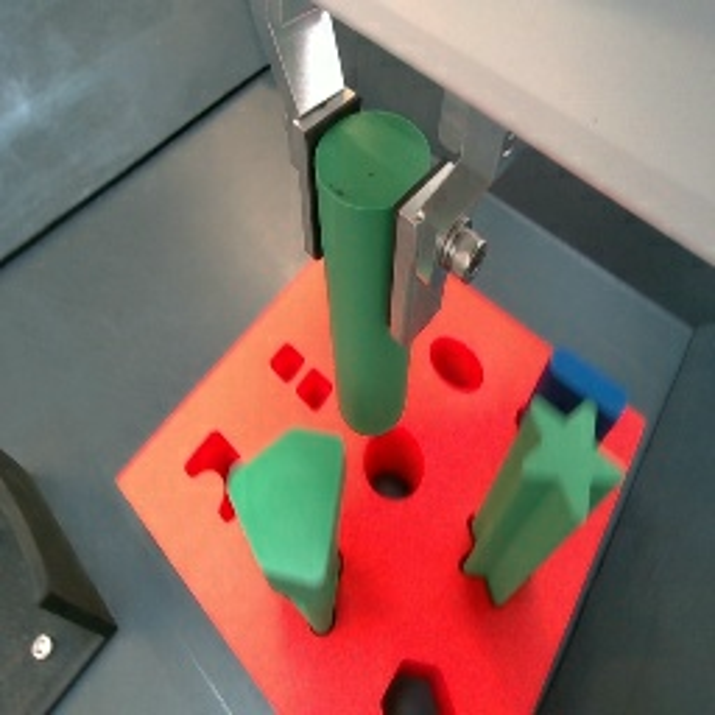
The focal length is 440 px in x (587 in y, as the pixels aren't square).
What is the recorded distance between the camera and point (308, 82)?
12.9 cm

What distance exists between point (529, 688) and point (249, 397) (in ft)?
0.635

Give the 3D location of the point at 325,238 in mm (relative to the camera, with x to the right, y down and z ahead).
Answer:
(-7, -27, 134)

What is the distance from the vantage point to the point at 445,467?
0.840 feet

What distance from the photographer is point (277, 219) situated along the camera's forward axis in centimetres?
42.0

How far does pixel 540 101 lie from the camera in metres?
0.068

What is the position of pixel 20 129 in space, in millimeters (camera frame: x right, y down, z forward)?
(-309, -161, 407)

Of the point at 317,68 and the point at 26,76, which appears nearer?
the point at 317,68

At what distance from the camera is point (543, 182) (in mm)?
387

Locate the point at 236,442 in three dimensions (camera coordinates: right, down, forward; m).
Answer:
(-0.069, 0.039, 0.265)

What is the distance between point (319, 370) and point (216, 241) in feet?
0.606

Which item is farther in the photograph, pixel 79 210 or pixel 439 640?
pixel 79 210

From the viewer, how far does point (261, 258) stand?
39.9 cm

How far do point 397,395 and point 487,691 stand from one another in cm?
12.0

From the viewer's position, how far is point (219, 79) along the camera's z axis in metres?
0.500

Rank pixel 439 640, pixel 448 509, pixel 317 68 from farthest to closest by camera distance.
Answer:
pixel 448 509, pixel 439 640, pixel 317 68

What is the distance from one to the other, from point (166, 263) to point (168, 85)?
0.583 feet

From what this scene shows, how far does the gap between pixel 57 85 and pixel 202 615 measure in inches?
15.92

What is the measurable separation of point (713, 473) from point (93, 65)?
58.1 cm

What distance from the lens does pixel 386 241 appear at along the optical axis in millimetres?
124

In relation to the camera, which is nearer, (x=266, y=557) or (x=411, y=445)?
(x=266, y=557)

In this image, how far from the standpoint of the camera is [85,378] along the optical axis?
347 millimetres

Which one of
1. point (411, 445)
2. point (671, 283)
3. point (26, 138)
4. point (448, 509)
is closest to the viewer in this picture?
point (448, 509)
